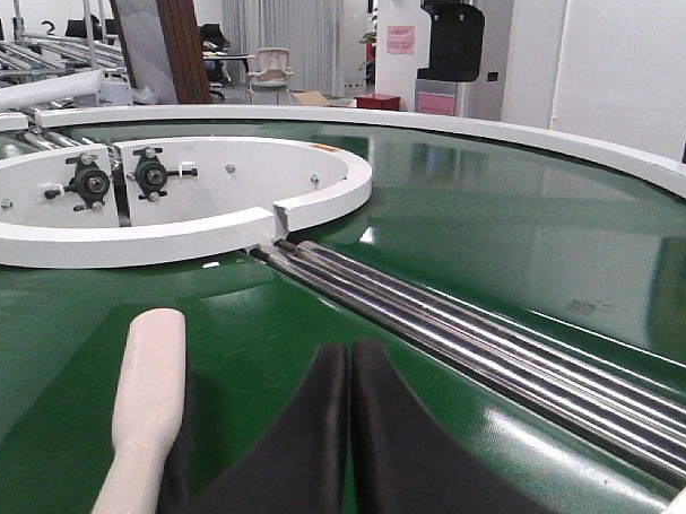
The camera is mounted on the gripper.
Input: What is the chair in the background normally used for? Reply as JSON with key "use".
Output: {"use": "sitting"}
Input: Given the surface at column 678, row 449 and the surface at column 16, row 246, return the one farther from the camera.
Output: The surface at column 16, row 246 is the farther one.
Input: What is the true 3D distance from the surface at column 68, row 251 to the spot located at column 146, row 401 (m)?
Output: Best guess: 0.352m.
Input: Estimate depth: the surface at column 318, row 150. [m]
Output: Approximately 1.059m.
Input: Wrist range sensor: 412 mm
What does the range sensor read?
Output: 412 mm
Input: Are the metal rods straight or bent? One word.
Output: Straight
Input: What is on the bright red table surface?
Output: The surface is dark green, not red.
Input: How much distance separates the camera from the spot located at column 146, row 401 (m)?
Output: About 0.311m.
